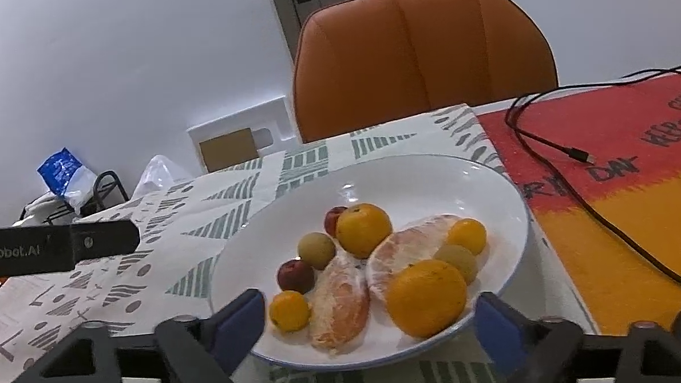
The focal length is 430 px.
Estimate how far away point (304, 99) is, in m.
0.686
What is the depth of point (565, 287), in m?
0.206
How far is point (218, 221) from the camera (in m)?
0.410
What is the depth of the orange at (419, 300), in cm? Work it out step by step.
Actual size ≈ 4.2 cm
Opposite edges: (391, 318), (462, 276)
Apparent size = sqrt((462 - 391)^2 + (318 - 276)^2) = 82 px
Depth = focal length * actual size / apparent size = 430 * 4.2 / 82 = 22.0 cm
